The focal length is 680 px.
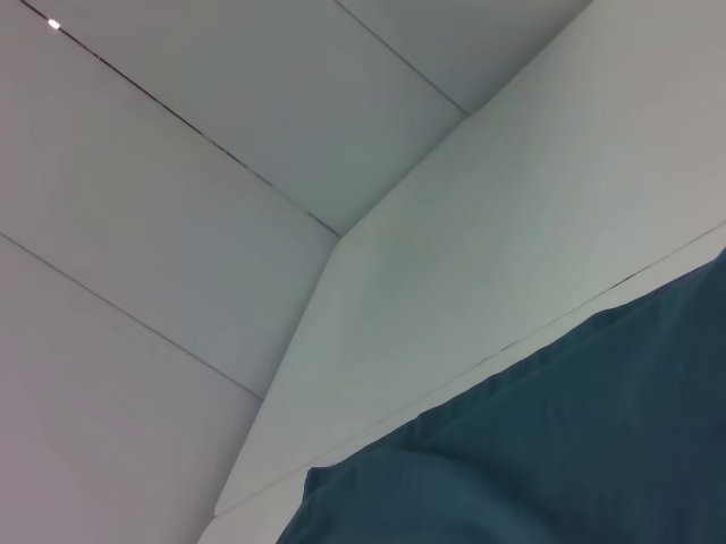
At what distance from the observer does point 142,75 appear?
1.19m

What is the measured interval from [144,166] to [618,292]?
92.5 centimetres

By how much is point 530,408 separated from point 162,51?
0.94m

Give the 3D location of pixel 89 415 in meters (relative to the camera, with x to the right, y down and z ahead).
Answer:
(-0.389, 0.194, 0.960)

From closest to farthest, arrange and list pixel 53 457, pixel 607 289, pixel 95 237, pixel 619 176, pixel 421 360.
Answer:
pixel 607 289 → pixel 619 176 → pixel 421 360 → pixel 53 457 → pixel 95 237

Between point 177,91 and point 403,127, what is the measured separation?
1.309 feet

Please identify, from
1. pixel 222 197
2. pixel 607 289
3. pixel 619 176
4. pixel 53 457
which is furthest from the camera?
pixel 222 197

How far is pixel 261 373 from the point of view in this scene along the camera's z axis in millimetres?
1147

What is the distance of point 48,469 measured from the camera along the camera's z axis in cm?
89.9

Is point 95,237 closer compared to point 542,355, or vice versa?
point 542,355

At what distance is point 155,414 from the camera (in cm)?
101.6

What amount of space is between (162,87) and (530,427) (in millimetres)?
976

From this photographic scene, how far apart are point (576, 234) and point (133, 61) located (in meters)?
0.89

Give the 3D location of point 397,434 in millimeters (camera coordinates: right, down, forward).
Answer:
(25, 142, 611)

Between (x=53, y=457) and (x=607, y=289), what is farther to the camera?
(x=53, y=457)

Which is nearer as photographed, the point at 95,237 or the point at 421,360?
the point at 421,360

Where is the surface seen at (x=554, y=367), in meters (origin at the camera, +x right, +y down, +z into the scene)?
(0.126, 0.063, 0.470)

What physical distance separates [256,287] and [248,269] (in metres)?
0.04

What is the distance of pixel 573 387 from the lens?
0.44 m

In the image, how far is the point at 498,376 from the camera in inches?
20.67

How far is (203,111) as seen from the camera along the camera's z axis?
3.988 feet

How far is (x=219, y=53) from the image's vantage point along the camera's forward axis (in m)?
1.12

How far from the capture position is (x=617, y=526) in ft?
1.11
